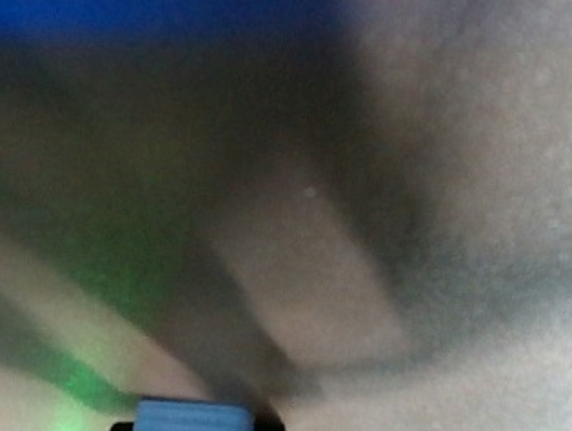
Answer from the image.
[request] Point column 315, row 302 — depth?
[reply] Around 4 inches.
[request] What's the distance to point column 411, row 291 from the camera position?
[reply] Looks like 3 inches.
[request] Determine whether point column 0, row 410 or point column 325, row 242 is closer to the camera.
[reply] It's point column 325, row 242.
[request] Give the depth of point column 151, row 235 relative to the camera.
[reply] Around 3 inches.
